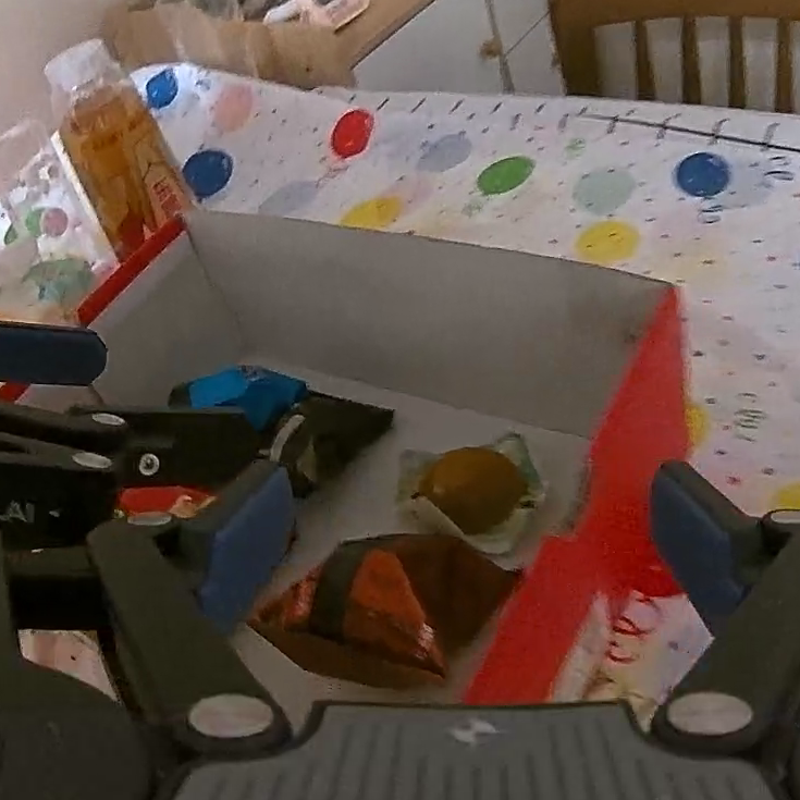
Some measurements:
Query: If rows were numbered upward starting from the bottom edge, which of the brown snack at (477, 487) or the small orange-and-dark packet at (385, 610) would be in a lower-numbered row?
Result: The small orange-and-dark packet
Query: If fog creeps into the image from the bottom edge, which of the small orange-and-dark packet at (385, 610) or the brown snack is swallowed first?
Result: The small orange-and-dark packet
